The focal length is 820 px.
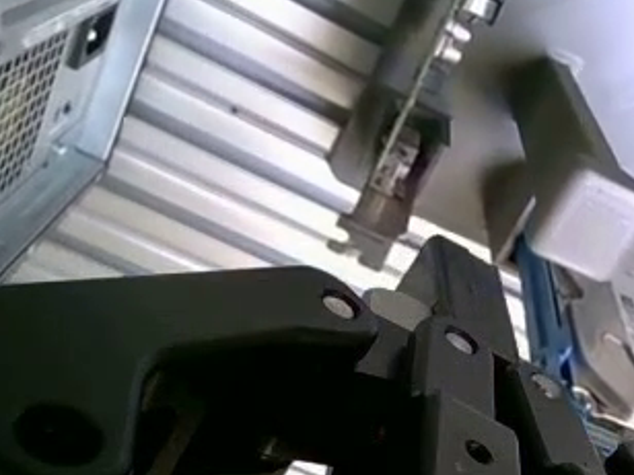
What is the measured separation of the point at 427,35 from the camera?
34.1 cm

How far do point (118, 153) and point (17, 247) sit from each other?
93 millimetres

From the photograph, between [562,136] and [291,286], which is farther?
[562,136]

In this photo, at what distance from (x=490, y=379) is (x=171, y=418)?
0.148 feet

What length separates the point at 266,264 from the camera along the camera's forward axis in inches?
15.89

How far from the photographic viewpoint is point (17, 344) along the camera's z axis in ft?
0.260

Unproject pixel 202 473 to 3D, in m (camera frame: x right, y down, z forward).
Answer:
(-0.014, 0.029, 0.101)

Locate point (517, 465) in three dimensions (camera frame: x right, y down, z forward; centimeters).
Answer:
(2.3, 2.6, 8.9)

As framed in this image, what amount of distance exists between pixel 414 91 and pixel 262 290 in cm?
17.8

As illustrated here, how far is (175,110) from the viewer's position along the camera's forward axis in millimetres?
375

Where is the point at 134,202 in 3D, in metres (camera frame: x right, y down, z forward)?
(-0.084, -0.016, 0.398)

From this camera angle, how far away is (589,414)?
23.6 cm

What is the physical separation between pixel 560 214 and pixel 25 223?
0.651 ft

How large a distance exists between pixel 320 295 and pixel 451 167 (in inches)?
10.16

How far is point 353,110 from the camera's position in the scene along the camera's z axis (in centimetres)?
36.4

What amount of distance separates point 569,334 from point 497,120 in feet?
0.391

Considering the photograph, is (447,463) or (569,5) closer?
(447,463)

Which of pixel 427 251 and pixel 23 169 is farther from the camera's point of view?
pixel 23 169

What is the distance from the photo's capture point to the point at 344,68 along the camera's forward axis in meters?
0.358

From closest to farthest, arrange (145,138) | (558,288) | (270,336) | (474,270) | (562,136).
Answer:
(270,336) → (474,270) → (562,136) → (558,288) → (145,138)

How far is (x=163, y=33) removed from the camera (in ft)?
1.183

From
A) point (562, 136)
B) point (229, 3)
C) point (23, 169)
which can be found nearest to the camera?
point (562, 136)

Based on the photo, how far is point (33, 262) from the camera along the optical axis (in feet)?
1.370
